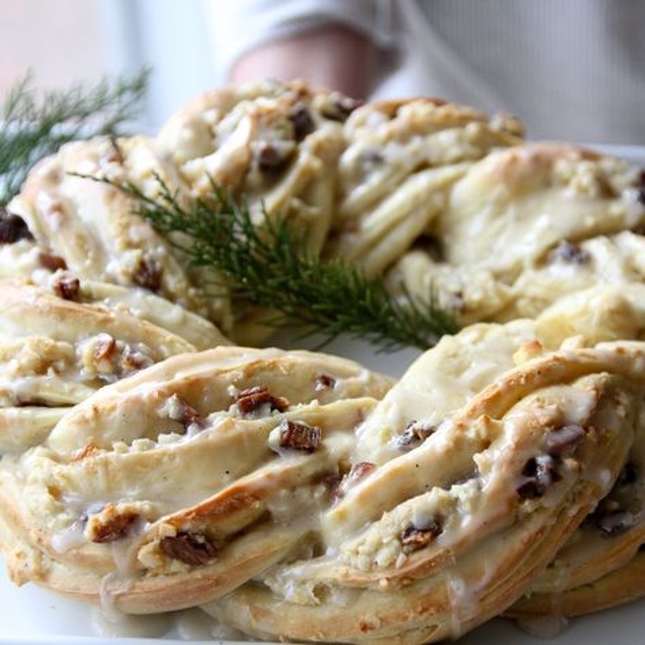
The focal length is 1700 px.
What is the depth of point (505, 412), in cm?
51.6
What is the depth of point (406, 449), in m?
0.514
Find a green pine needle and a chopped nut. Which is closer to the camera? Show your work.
Green pine needle: at (291, 274), depth: about 60.4 cm
Chopped nut: at (189, 549), depth: about 49.7 cm
Comparison: 49.7 < 60.4
Answer: chopped nut
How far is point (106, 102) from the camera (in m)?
0.720
